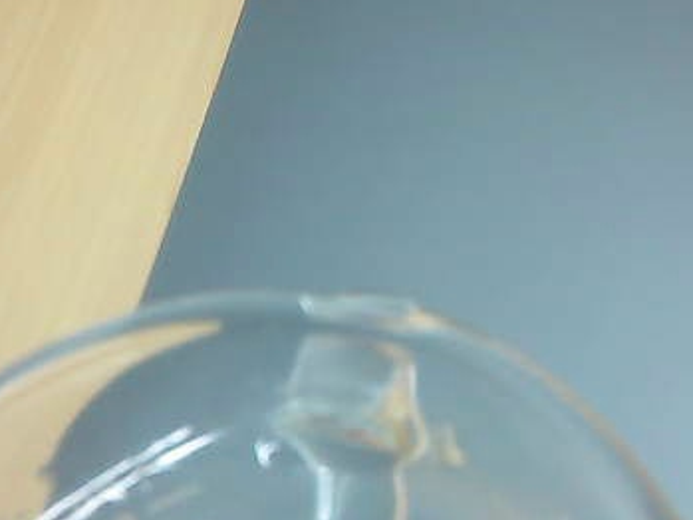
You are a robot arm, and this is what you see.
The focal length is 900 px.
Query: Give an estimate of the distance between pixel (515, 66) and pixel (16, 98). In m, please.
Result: 1.558 m
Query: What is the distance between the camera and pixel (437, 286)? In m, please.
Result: 1.662 m
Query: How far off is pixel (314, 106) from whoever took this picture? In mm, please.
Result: 1980 mm
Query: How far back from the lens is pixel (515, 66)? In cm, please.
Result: 189.0 cm
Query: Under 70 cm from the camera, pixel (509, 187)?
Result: no
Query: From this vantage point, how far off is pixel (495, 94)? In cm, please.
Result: 186.3 cm
